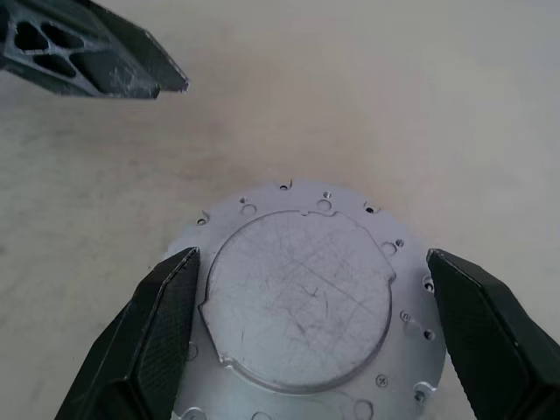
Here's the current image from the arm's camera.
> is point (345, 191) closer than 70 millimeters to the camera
no
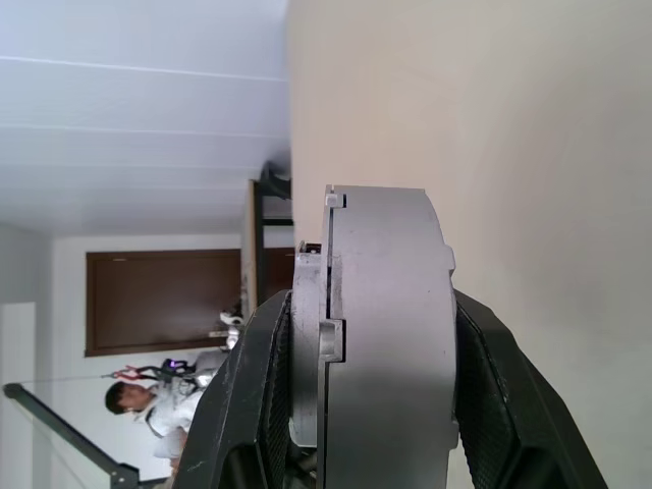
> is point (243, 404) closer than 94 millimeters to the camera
yes
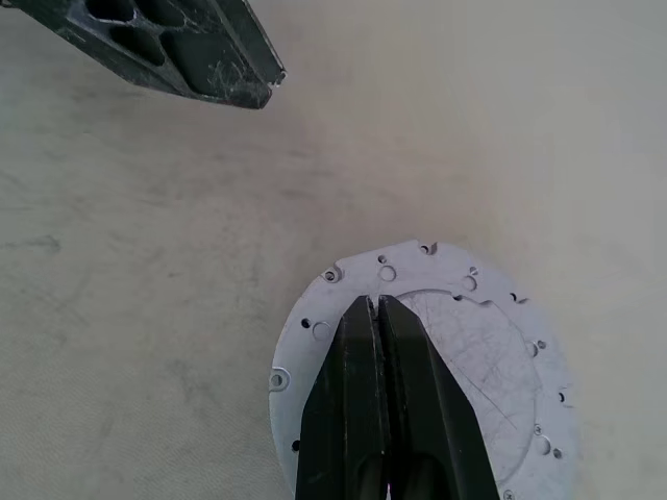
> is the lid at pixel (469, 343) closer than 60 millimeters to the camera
no
